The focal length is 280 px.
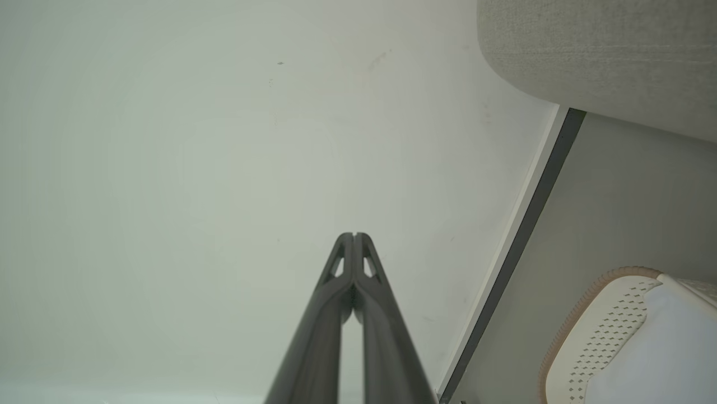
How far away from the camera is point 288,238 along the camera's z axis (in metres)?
0.633

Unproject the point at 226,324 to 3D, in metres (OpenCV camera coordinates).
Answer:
(-0.367, 0.282, 0.757)

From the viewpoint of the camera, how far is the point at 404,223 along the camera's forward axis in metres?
0.635

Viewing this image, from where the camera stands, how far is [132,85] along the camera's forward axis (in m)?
0.457

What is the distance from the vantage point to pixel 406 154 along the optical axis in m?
0.554

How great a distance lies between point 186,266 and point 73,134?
0.340 m

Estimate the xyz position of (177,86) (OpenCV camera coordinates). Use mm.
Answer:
(-313, -238, 465)

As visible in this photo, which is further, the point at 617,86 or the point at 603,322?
the point at 603,322

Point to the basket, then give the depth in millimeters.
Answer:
(605,320), 375 millimeters

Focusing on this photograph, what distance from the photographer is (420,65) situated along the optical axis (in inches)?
18.76

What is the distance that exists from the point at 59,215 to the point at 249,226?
15.98 inches

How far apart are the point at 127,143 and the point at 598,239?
91.0 cm

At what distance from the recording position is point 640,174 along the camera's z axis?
42.8 cm

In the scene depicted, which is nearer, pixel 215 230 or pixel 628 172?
pixel 628 172

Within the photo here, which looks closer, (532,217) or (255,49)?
(255,49)

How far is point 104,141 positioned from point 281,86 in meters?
0.355

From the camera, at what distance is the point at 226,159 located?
534 millimetres

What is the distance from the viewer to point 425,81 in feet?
1.604
